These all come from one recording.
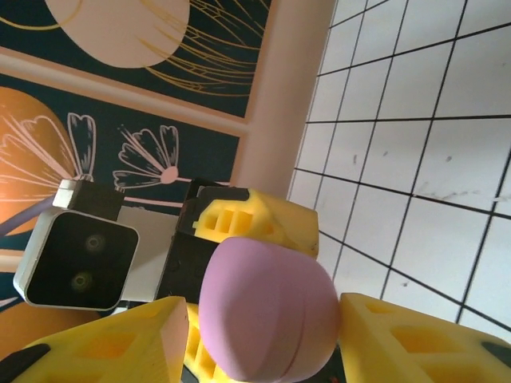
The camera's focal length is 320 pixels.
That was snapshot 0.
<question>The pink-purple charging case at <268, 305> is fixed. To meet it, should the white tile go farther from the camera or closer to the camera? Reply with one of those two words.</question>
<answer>closer</answer>
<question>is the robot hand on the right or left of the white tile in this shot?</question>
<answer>left</answer>
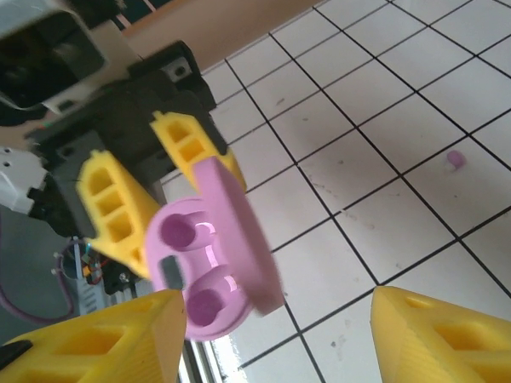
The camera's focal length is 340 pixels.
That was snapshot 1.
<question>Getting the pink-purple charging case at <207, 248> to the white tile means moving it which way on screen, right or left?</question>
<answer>right</answer>
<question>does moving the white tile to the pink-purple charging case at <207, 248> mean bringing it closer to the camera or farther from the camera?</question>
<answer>closer</answer>
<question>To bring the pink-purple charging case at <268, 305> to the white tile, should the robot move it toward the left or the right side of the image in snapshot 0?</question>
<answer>right</answer>
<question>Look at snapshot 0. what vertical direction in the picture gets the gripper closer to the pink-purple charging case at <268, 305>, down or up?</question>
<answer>up</answer>
